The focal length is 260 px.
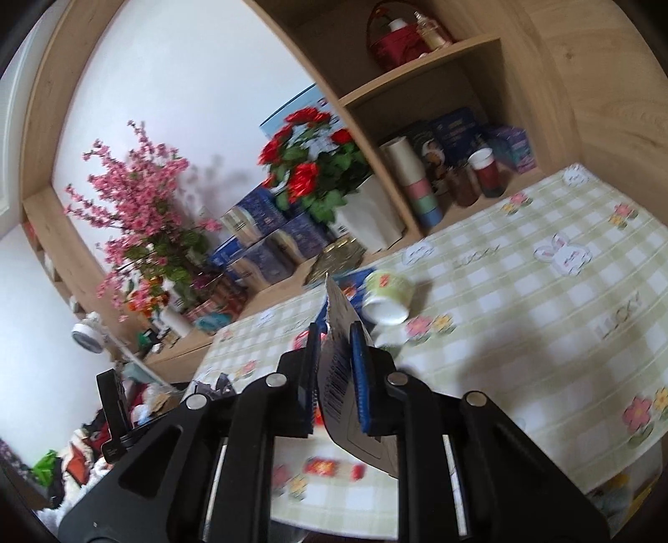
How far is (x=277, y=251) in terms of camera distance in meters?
0.932

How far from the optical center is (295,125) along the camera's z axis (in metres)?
0.531

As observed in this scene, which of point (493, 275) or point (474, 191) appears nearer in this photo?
point (493, 275)

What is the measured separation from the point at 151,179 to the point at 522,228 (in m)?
1.108

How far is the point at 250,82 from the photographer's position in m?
0.738

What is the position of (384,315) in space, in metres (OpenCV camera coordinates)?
(0.081, 0.078, 0.408)

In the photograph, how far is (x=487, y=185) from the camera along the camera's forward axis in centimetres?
53.7

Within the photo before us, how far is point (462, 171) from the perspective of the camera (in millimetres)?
566

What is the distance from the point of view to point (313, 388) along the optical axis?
77 mm

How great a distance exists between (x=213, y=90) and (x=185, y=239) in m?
0.674

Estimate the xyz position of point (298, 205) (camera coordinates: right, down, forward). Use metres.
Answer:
(-0.129, -0.222, 0.896)

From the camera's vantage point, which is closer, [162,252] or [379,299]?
[379,299]

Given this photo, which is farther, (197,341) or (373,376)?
(197,341)

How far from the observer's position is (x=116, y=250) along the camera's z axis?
86.9cm

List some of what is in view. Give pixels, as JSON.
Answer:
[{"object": "white snack wrapper", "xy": [340, 359]}]

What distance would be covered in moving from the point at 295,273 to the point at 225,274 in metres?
0.319

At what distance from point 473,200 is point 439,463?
67.7 centimetres

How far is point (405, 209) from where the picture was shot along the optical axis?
57.3cm
